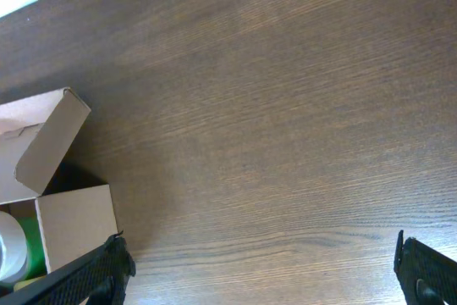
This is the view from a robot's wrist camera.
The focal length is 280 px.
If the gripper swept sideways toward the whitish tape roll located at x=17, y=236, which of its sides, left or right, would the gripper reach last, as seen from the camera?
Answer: left
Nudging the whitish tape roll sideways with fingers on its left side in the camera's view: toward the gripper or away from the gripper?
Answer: toward the gripper
